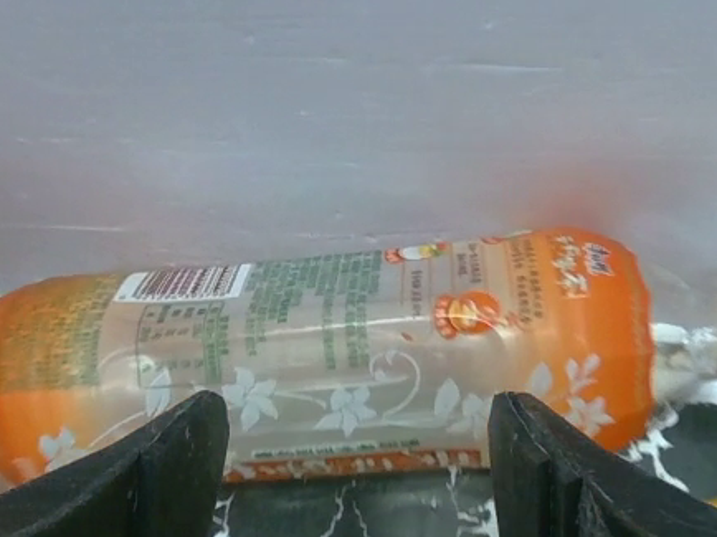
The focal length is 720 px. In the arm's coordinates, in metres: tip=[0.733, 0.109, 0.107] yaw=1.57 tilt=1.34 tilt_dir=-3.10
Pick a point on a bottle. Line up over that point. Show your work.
Bottle: pixel (356, 349)
Where the gripper would land: (382, 456)
Gap right in the image ≈ -0.003 m
Gap up in the image ≈ 0.021 m
Image right, in the arm's axes = (cos(yaw), sin(yaw)) = (cos(1.57), sin(1.57)) = (0.001, 1.000)
Image up, in the arm's axes = (-sin(yaw), cos(yaw)) = (-1.000, 0.001)
Move = gap right × image right + gap up × image up = -0.003 × (0.001, 1.000) + 0.021 × (-1.000, 0.001) = (-0.021, -0.003) m
Goal = tip + move = (0.733, 0.109) + (-0.021, -0.003) = (0.712, 0.106) m
Length of the move = √((-0.021)² + (-0.003)²) = 0.021 m
Already lined up (within 0.02 m)? 0.021 ≥ 0.02, so no
